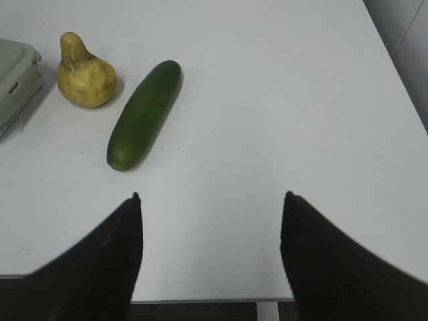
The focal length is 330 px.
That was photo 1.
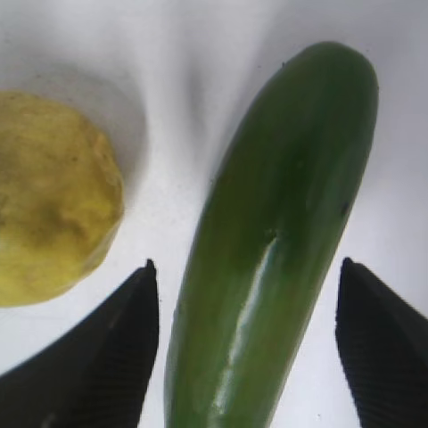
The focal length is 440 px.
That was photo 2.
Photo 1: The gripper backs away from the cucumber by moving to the right.
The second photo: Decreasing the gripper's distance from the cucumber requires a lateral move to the right.
